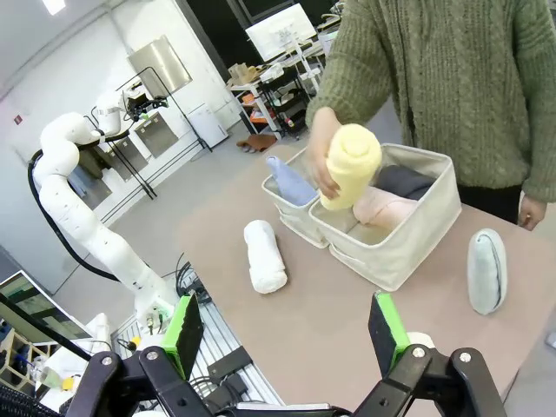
So how far away from us is the surface at (195, 205) in this picture? Reply in plain English.
Answer: About 3.2 m.
How far is it from the surface at (94, 293) over to the surface at (199, 63)? Reply in plain English.
Answer: Close to 3.3 m.
If I'm looking through this camera, how far away is the surface at (199, 63)? Reply in plain English.
Answer: It's about 4.1 m away.
